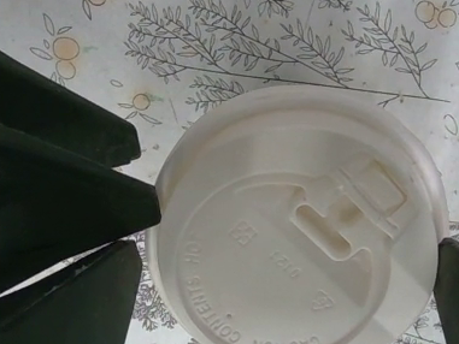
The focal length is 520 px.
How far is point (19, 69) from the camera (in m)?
0.141
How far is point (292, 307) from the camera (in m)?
0.151
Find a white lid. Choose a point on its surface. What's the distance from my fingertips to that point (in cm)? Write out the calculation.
Where the fingertips would meet: at (282, 250), depth ≈ 14.9 cm
White lid: at (296, 235), depth ≈ 14.4 cm
Ahead = object depth − fingertip depth = 14.4 − 14.9 = -0.5 cm
Right of the fingertips ≈ 0.4 cm
Down from the fingertips ≈ -0.5 cm
Total distance = √(ahead² + right² + down²) = √((-0.5)² + 0.4² + (-0.5)²) = 0.8 cm
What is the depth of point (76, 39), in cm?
24.7
